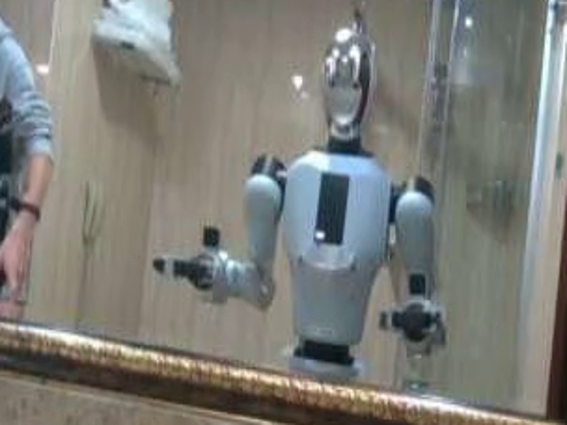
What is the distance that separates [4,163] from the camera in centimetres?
105.8

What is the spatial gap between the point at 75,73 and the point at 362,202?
0.735 m

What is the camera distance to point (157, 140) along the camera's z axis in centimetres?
162.6

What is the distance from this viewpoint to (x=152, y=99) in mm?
1601

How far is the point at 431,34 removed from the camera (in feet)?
4.456

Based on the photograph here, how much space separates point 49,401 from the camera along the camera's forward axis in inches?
19.49

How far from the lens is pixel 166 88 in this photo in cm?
163.0

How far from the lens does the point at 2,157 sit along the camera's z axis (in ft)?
3.461

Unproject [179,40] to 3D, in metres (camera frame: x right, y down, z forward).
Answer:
(-0.266, -0.335, 1.664)

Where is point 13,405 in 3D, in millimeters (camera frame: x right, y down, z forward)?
(-214, 117, 501)

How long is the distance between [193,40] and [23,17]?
45.9cm

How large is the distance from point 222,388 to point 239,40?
1248 millimetres

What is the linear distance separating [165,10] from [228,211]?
0.393 metres

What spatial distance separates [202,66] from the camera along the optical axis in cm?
164.9

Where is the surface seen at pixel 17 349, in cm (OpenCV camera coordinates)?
(-21.1, 8.4, 50.5)

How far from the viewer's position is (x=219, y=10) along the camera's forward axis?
165.6 centimetres
